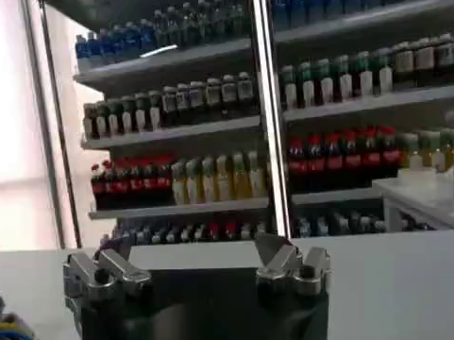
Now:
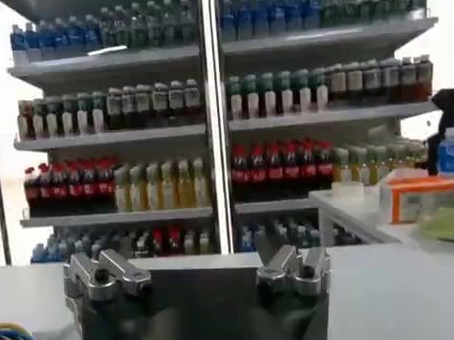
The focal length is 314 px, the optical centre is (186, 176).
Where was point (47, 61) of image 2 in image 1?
[107, 66]
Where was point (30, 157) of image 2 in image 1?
[96, 156]
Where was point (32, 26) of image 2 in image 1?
[93, 35]
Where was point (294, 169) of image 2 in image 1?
[355, 158]
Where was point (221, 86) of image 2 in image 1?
[274, 77]
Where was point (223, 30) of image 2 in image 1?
[274, 20]
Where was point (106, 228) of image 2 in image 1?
[165, 220]
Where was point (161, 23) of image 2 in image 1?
[212, 19]
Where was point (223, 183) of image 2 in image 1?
[279, 175]
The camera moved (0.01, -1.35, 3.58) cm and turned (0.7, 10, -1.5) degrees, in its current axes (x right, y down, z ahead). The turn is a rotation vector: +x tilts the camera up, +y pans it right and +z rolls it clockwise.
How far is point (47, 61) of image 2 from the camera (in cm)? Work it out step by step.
Same point in image 1: (107, 66)
Lens distortion: small
With the camera's turn undone = (107, 66) rotated by (-0.7, -10, 1.5) degrees = (49, 61)
Disparity in x = 49 - 47 = 2 px, too small to triangulate
Depth by eye ≈ 139.0 cm
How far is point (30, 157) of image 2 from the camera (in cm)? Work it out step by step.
Same point in image 1: (96, 156)
Lens distortion: small
With the camera's turn undone = (96, 156) rotated by (-0.7, -10, 1.5) degrees = (34, 155)
Disparity in x = 34 - 30 = 4 px, too small to triangulate
Depth by eye ≈ 208.0 cm
